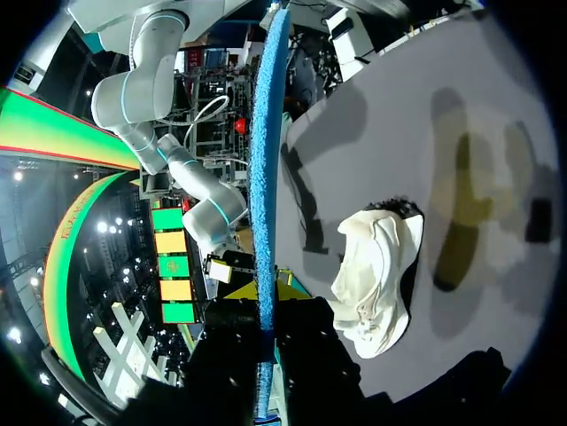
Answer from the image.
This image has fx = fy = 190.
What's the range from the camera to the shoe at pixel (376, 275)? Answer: 8.0 in.
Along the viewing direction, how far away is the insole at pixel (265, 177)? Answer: 2.2 in.
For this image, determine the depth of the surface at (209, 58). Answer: 132.7 in.
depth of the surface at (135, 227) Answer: 208.9 in.
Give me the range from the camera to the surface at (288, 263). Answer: 32.7 in.
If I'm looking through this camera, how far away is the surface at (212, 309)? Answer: 2.9 in.
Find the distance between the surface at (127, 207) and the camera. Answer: 197.5 in.
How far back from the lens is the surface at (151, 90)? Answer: 9.1 in.
